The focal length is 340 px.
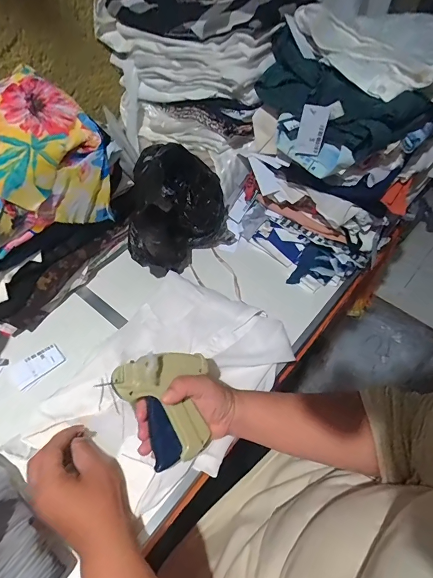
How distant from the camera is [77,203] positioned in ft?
1.71

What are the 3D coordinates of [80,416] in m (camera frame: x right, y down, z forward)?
(-0.174, 0.162, 0.436)

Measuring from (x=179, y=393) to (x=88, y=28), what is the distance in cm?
68.4

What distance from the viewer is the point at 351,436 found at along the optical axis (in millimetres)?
398

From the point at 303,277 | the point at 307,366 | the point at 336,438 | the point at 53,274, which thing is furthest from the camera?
the point at 307,366

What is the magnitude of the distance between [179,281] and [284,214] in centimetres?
23.5

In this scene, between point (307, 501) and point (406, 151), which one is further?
point (406, 151)

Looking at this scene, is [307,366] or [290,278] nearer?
[290,278]

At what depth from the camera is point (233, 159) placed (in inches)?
24.73

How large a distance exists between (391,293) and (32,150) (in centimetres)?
173.2

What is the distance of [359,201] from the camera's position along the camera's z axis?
0.55 m

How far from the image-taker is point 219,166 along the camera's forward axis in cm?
64.3

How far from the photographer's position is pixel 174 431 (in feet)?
1.29

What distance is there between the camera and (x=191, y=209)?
0.60 m

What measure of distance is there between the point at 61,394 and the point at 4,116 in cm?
40.1

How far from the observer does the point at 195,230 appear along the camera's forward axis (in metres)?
0.62

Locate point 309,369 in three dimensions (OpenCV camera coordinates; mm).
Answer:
(330, 288, 1222)

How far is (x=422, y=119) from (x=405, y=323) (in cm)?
107.2

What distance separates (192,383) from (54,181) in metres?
0.34

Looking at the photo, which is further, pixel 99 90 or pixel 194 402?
pixel 99 90

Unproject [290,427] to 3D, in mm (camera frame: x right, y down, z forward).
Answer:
(89, 167, 413)

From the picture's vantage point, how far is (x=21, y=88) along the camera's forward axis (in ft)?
1.68

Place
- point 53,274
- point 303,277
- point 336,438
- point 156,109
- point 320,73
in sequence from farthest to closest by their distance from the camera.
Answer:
point 156,109
point 303,277
point 53,274
point 320,73
point 336,438
